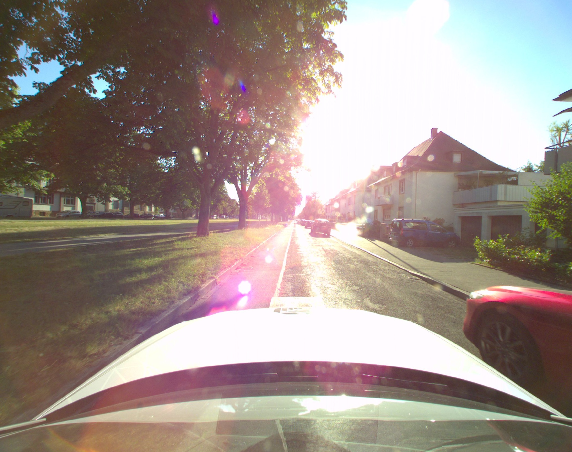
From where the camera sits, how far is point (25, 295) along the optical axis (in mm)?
3849

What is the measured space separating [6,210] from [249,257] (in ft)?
115

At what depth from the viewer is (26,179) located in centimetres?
2571

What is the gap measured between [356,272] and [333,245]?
24.5 ft

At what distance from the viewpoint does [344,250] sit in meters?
12.6

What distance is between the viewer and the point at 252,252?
36.5ft

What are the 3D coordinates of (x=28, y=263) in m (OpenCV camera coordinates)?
(-5.91, 0.85, 5.59)

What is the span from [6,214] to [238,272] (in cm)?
3674

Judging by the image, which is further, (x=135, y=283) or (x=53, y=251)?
(x=53, y=251)

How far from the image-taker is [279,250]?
12373 millimetres

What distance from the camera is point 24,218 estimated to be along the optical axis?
2968 cm

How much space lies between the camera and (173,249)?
9.40m

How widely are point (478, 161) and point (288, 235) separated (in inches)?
833

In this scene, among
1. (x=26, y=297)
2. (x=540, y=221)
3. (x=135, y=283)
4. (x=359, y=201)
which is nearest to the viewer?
(x=26, y=297)

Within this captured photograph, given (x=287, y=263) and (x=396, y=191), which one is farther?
(x=396, y=191)

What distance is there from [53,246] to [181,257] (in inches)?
186

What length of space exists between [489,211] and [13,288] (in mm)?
19926

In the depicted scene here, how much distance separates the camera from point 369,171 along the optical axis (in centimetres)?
4707

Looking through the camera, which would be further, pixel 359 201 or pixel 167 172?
pixel 359 201

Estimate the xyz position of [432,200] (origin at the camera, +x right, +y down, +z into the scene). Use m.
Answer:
(14.86, -2.53, 23.61)

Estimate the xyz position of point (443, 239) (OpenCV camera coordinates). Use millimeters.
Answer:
(10074, 823, 14918)

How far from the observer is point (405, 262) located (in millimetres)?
9874

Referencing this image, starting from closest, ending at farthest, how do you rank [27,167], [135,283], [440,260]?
[135,283], [440,260], [27,167]
